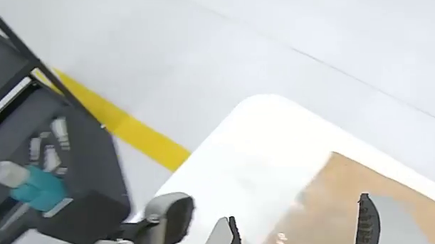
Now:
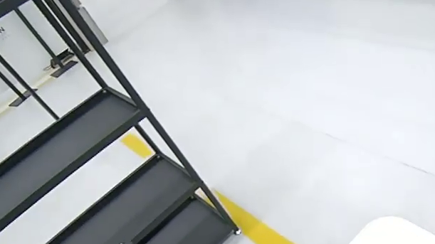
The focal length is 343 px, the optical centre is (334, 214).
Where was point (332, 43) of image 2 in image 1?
out of view
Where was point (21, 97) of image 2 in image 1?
out of view
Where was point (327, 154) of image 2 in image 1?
[206, 34]
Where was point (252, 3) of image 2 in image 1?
out of view
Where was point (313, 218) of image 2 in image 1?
[192, 111]
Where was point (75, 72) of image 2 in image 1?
out of view
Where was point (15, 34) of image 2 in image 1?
out of view
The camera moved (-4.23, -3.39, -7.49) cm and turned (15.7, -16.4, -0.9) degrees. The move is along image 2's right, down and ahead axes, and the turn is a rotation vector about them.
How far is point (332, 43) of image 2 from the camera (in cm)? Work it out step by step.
Same point in image 1: out of view, so can't triangulate
Depth ≈ 227.8 cm
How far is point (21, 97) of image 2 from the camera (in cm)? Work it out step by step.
Same point in image 1: out of view, so can't triangulate
Depth ≈ 303.2 cm
